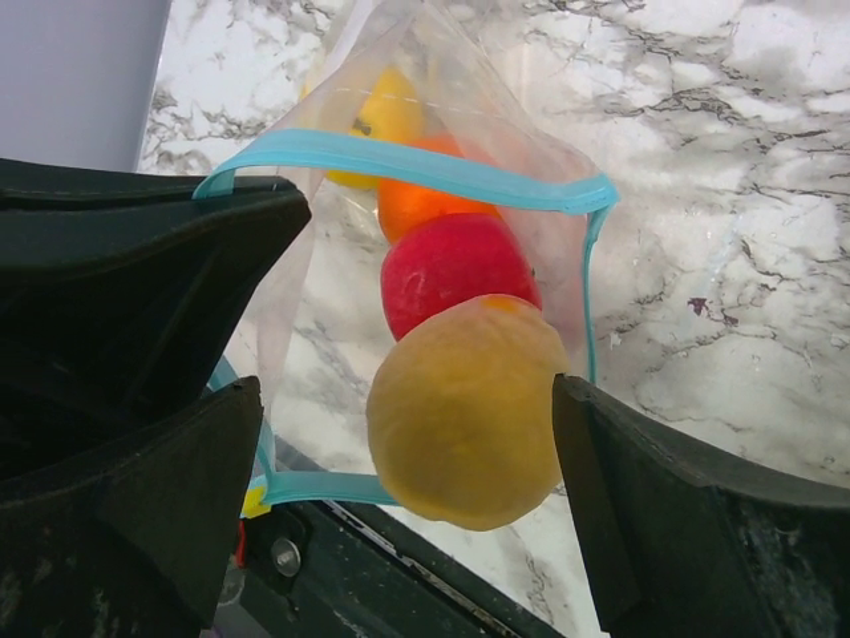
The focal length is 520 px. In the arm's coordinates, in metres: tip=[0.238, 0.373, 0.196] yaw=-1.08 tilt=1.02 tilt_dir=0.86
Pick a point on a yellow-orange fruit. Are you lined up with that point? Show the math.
Yellow-orange fruit: pixel (465, 412)
Where the gripper would land if lowered vertically: (426, 388)
Gap right in the picture ≈ 0.011 m
Gap up in the picture ≈ -0.008 m
Picture right, in the arm's axes = (cos(yaw), sin(yaw)) = (cos(-1.08), sin(-1.08)) = (0.471, -0.882)
Picture up, in the arm's axes = (-sin(yaw), cos(yaw)) = (0.882, 0.471)
Move = gap right × picture right + gap up × picture up = 0.011 × (0.471, -0.882) + (-0.008) × (0.882, 0.471) = (-0.002, -0.013) m
Goal = tip + move = (0.238, 0.373) + (-0.002, -0.013) = (0.236, 0.360) m
Length of the move = √((-0.002)² + (-0.013)²) = 0.013 m
Lined up (within 0.02 m)? 0.013 < 0.02, so yes
